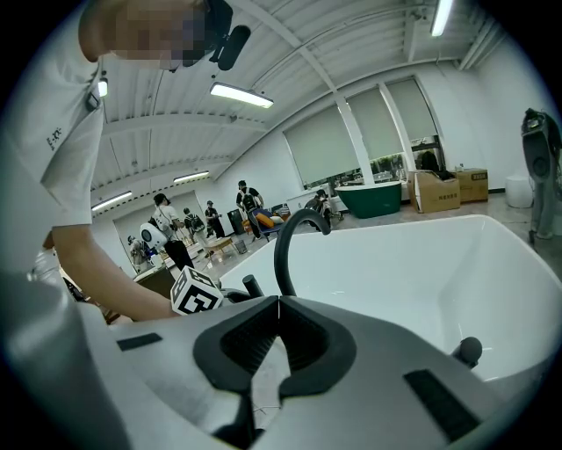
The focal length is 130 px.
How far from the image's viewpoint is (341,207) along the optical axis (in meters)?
2.89

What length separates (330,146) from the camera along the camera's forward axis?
257.2cm

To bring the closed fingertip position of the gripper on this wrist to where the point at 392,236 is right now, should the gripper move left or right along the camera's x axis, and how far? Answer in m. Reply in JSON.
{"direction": "right", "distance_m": 0.577}

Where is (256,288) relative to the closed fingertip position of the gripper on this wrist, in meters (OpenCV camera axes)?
(-0.050, 0.085, 0.186)

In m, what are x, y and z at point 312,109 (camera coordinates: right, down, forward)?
(0.683, -2.662, 2.328)

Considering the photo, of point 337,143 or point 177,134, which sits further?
point 337,143

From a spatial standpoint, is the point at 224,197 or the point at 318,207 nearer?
the point at 318,207

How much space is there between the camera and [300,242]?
947mm

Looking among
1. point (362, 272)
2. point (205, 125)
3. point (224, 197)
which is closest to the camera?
point (362, 272)

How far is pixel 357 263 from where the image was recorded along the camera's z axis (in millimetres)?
707

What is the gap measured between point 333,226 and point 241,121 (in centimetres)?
283.2

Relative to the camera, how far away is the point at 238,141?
10.352 feet

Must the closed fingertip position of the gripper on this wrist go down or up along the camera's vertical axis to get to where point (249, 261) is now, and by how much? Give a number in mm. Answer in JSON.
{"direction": "down", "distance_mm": 160}

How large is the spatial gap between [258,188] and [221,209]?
162.3 centimetres

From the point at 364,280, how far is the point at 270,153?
3665 mm

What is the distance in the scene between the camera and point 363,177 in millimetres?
2507

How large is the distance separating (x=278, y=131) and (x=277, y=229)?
2.68 meters

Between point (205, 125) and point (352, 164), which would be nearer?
point (205, 125)

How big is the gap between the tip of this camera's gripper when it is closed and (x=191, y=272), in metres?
0.20

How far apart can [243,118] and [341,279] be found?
10.732ft

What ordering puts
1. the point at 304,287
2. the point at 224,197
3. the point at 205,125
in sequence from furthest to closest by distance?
the point at 224,197 → the point at 205,125 → the point at 304,287

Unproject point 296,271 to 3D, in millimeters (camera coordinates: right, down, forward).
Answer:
(118, 328, 1015)

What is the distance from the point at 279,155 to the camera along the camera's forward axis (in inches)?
128.18

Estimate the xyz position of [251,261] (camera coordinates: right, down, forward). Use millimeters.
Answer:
(-198, 214, 863)

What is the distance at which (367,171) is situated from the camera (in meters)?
2.31

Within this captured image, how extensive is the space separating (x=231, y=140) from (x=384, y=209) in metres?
3.79

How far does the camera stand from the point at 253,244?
315.5cm
